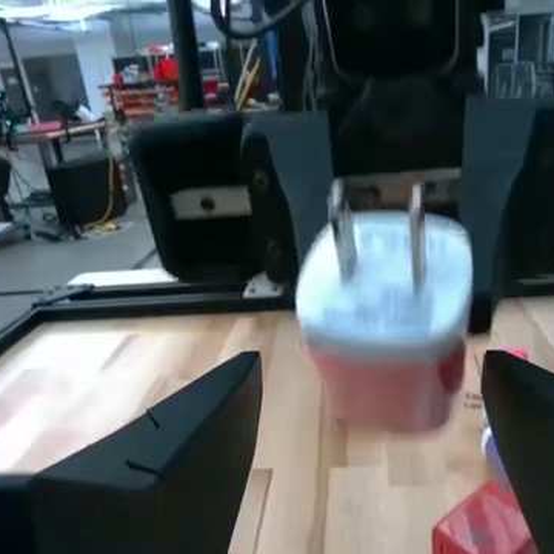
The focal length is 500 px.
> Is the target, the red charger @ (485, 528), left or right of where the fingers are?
Right
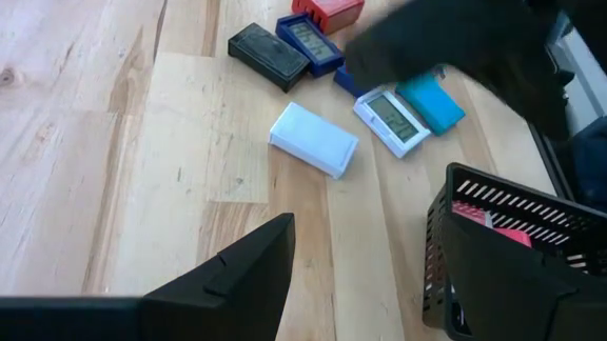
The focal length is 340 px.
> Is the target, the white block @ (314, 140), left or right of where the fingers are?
Left
